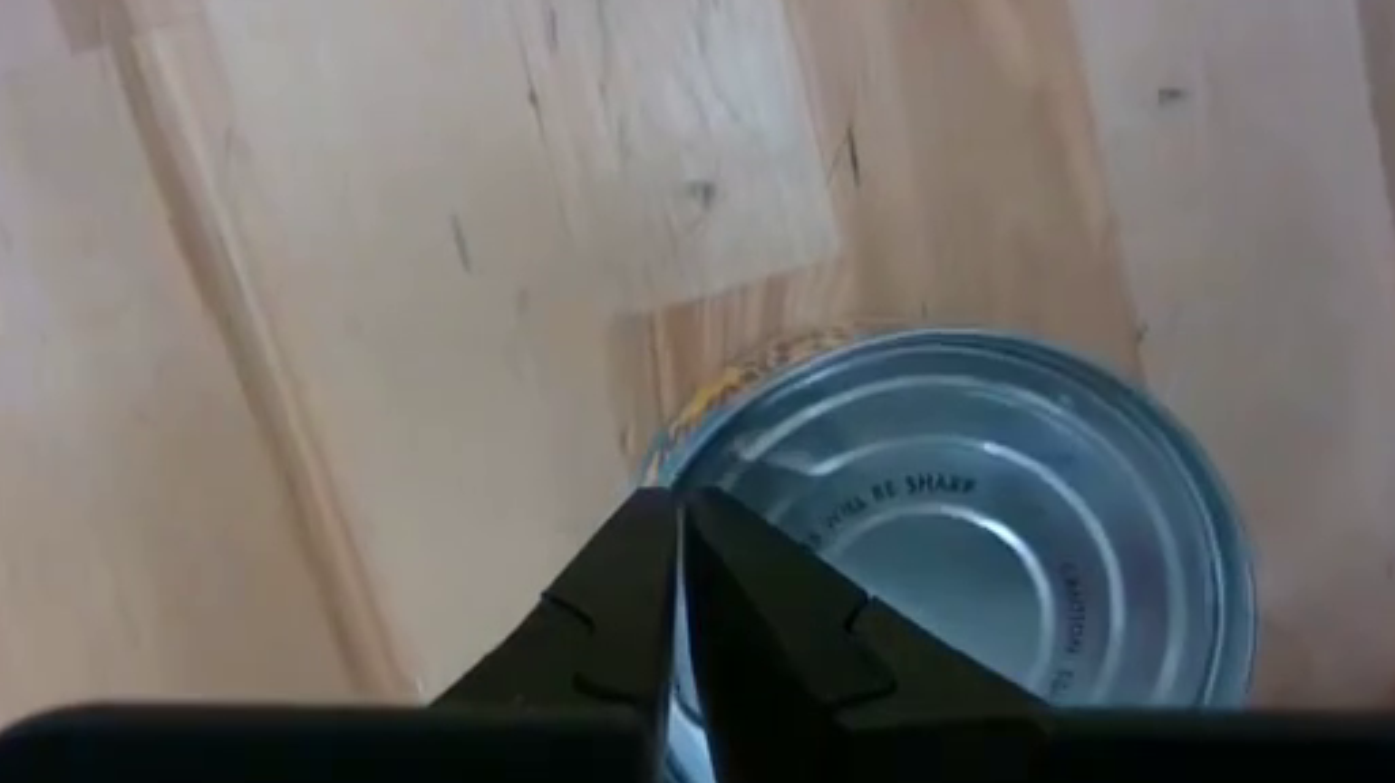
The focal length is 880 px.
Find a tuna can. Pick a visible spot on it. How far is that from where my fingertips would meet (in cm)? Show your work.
Where the fingertips would meet: pixel (682, 518), depth ≈ 11.0 cm
Tuna can: pixel (953, 455), depth ≈ 12.8 cm
Ahead = object depth − fingertip depth = 12.8 − 11.0 = 1.8 cm
Right of the fingertips ≈ 4.1 cm
Down from the fingertips ≈ -0.6 cm
Total distance = √(ahead² + right² + down²) = √(1.8² + 4.1² + (-0.6)²) = 4.5 cm
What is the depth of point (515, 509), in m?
0.147
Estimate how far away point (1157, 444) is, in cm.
12.5
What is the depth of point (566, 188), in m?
0.140
